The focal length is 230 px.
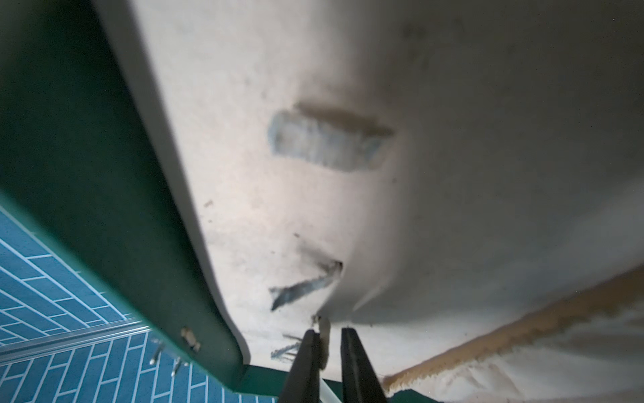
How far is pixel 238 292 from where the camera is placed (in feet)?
0.282

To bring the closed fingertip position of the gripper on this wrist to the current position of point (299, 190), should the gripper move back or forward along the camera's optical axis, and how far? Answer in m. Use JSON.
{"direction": "back", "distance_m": 0.046}

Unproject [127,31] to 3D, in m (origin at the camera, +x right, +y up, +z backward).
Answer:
(-0.030, 0.025, -0.034)

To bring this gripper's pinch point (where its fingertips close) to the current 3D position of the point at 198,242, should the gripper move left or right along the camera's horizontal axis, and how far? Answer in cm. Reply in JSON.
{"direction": "left", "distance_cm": 3.7}

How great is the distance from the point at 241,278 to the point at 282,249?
25 millimetres

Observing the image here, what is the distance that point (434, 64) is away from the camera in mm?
34

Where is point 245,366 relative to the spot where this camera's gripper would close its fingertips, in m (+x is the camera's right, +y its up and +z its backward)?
(-0.061, -0.060, -0.075)

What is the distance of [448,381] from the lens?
0.121 m

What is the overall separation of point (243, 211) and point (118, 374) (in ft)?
2.706

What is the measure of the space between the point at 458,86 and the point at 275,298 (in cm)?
8.1

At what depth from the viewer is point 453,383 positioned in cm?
12.1

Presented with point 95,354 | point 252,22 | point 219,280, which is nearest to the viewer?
point 252,22

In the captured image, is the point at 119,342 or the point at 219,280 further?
the point at 119,342

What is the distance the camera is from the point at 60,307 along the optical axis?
52.6 centimetres

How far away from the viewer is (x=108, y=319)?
0.607 metres

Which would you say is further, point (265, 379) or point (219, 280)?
point (265, 379)

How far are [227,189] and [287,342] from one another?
0.102 m

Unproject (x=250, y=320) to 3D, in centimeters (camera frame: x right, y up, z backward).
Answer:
(-3.5, -4.9, -10.6)

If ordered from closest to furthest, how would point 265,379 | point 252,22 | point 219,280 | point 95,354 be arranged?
point 252,22 → point 219,280 → point 265,379 → point 95,354

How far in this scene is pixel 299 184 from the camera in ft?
0.157

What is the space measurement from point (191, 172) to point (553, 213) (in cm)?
7.7

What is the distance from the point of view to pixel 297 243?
0.061m

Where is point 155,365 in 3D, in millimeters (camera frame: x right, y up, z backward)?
(-450, -384, -595)

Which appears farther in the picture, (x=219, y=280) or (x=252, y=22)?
(x=219, y=280)

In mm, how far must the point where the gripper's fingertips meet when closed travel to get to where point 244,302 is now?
37

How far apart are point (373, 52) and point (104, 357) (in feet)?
2.936

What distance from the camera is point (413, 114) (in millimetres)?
38
